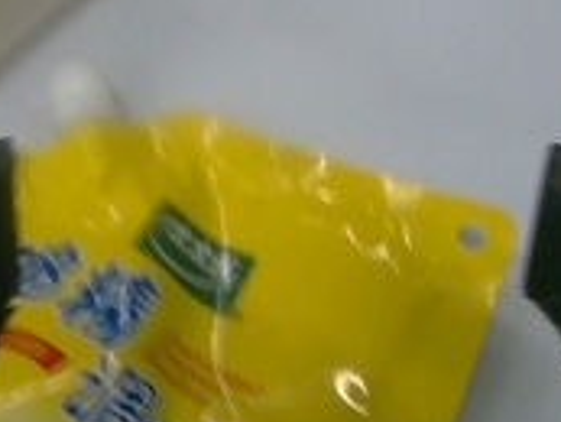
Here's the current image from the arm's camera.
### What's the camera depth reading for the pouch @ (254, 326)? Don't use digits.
one hundred seventy-eight millimetres

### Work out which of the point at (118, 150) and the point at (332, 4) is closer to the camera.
the point at (118, 150)

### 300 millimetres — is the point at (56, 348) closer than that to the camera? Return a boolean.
true

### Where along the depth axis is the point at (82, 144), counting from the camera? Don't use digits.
two hundred two millimetres

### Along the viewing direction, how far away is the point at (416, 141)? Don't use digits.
two hundred twenty-nine millimetres

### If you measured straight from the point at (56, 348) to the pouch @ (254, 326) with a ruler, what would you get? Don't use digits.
forty-eight millimetres

